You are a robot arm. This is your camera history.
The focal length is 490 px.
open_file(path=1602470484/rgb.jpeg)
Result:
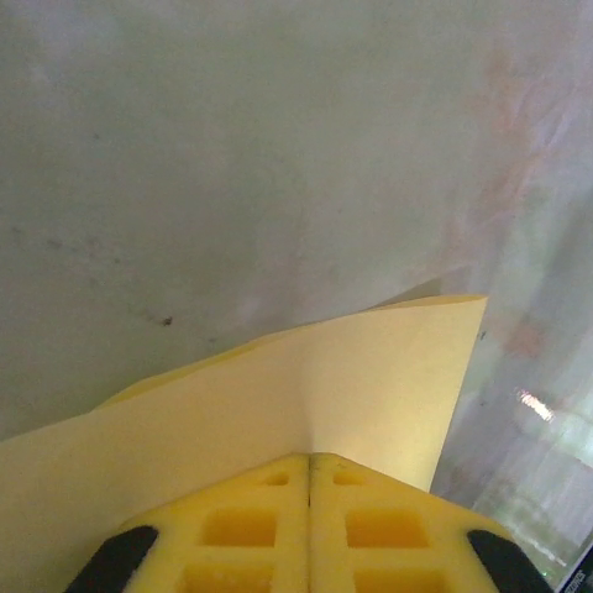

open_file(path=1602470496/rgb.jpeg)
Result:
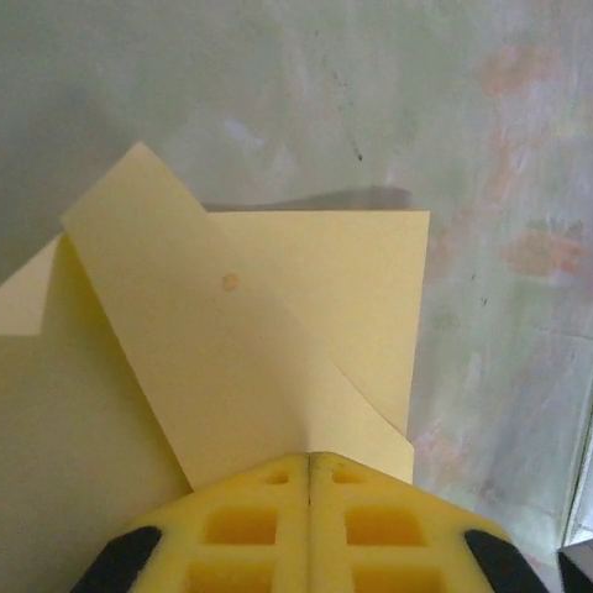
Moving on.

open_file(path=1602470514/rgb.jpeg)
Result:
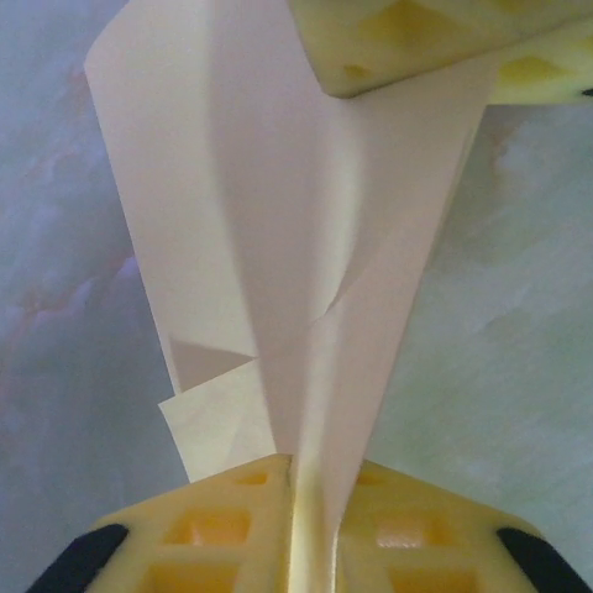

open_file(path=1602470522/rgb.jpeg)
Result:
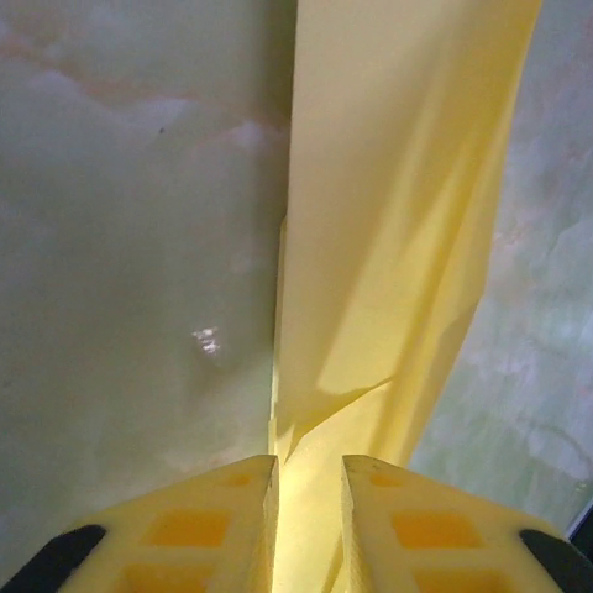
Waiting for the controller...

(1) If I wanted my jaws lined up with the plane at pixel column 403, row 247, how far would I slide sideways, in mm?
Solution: Right: 23 millimeters.
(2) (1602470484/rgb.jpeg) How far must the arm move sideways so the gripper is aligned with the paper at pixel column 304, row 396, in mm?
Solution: Left: 1 millimeter.
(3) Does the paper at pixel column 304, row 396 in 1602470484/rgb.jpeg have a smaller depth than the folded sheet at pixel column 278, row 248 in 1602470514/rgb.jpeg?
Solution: Yes.
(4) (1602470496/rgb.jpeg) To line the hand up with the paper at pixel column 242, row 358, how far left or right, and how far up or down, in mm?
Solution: Left: 11 millimeters / up: 25 millimeters.
